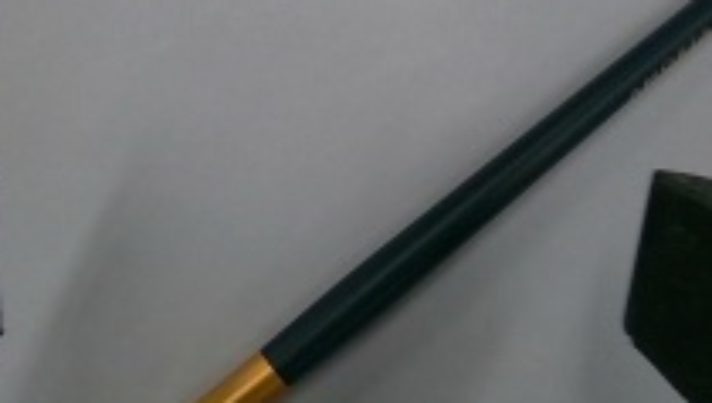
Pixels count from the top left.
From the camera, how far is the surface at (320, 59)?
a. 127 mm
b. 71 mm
a. 127 mm
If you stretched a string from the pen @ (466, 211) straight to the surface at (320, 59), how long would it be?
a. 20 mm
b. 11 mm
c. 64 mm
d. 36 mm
d. 36 mm
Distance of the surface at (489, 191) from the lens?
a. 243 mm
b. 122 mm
b. 122 mm
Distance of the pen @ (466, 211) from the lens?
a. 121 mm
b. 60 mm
a. 121 mm
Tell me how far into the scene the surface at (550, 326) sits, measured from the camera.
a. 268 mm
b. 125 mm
b. 125 mm
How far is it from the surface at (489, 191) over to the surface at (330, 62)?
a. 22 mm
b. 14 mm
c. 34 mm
c. 34 mm
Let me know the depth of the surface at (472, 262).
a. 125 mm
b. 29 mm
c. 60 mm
a. 125 mm
